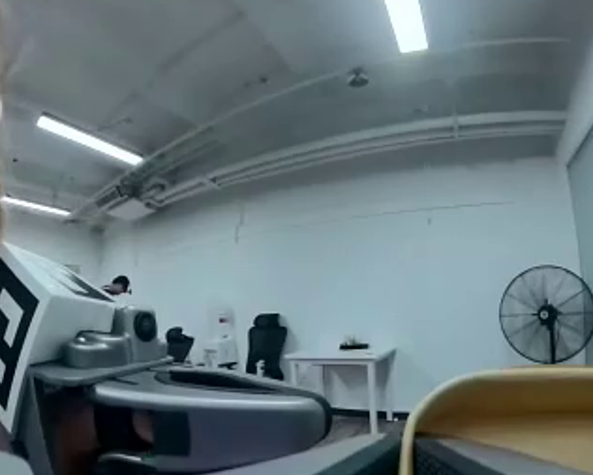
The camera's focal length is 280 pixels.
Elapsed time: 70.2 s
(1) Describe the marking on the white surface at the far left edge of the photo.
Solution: A bold black-and-white geometric pattern
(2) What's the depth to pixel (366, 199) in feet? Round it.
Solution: 10 ft
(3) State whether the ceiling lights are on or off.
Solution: On
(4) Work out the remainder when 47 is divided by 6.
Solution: 5
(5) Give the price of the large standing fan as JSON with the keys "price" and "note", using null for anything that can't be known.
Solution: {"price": null, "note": "The photo doesn't show what the fan cost."}
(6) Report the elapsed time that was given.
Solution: 70.2 s
